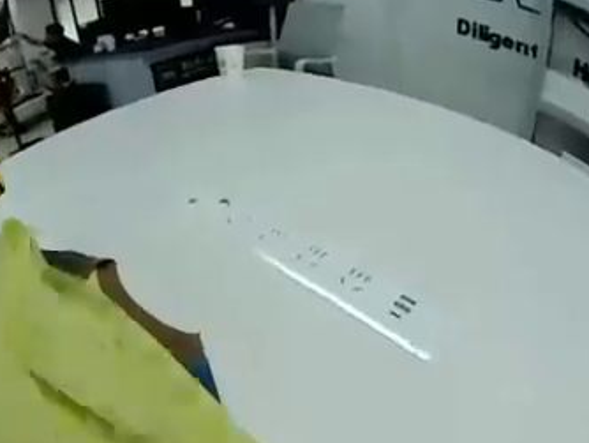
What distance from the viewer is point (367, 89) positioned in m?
0.807

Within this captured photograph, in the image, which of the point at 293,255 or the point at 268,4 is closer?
the point at 293,255

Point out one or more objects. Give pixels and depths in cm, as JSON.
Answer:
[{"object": "dark brown-edged template", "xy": [164, 332], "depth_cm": 22.7}]

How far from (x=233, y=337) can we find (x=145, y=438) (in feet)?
0.289

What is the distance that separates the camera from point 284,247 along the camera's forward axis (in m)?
0.310

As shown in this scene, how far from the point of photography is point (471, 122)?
672 mm

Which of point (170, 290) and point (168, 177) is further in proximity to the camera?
point (168, 177)

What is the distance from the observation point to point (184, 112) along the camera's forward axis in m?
0.647

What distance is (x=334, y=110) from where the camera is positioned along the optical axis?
0.643 m

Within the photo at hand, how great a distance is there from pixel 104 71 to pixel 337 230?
2476 millimetres

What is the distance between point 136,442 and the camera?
0.518 ft

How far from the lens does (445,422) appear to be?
18.4 centimetres

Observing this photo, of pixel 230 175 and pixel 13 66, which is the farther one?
pixel 13 66

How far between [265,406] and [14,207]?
1.382 feet

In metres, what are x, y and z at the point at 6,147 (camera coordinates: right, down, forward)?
(-2.710, -0.922, 2.834)

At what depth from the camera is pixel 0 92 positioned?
9.827 ft

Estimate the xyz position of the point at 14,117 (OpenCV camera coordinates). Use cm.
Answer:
(-276.4, -129.5, 301.1)

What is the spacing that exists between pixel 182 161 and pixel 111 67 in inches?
85.18
